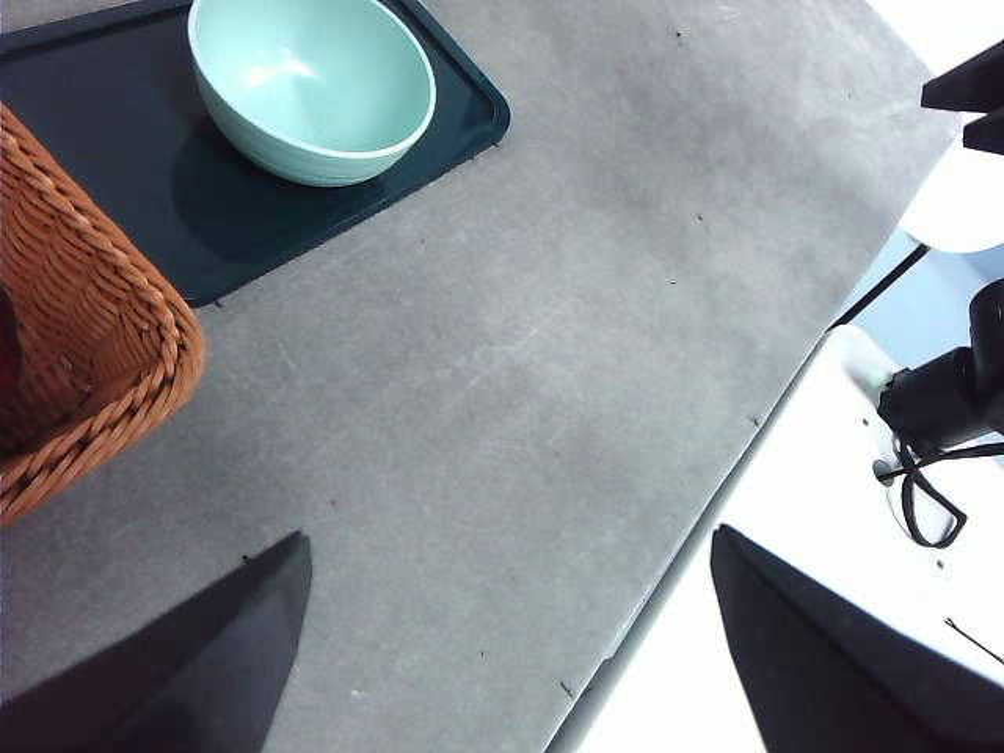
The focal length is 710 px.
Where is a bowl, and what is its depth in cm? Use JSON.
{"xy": [311, 87], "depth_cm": 41.3}
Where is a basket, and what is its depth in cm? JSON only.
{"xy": [79, 353], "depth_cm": 28.9}
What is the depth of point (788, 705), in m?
0.095
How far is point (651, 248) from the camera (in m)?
0.494
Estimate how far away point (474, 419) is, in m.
0.378
